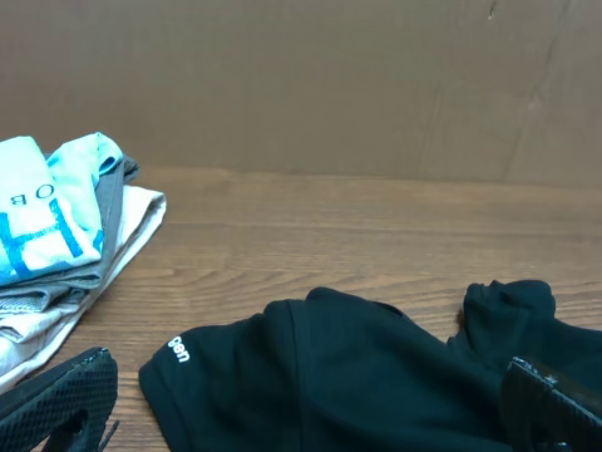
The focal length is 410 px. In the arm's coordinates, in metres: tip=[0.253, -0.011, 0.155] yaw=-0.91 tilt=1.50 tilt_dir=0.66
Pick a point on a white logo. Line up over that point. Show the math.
White logo: at (177, 349)
Where the gripper would land: below the picture
Gap right in the picture ≈ -0.079 m
Gap up in the picture ≈ 0.131 m
Picture right, in the arm's axes = (cos(yaw), sin(yaw)) = (cos(-0.91), sin(-0.91)) = (0.614, -0.790)
Picture up, in the arm's axes = (-sin(yaw), cos(yaw)) = (0.790, 0.614)
Move = gap right × picture right + gap up × picture up = -0.079 × (0.614, -0.790) + 0.131 × (0.790, 0.614) = (0.055, 0.143) m
Goal = tip + move = (0.253, -0.011) + (0.055, 0.143) = (0.308, 0.132) m
Length of the move = √(0.055² + 0.143²) = 0.153 m
Lined up before moving (within 0.02 m)? 0.153 ≥ 0.02, so no
